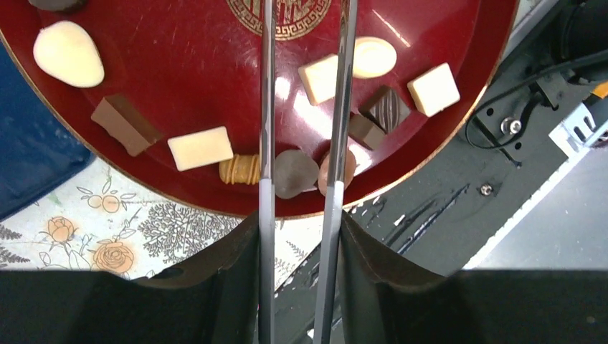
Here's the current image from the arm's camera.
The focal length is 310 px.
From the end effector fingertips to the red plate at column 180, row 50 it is 13 cm.
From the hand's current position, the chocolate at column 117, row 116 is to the left.
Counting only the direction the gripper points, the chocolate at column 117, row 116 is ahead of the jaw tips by 6 cm.
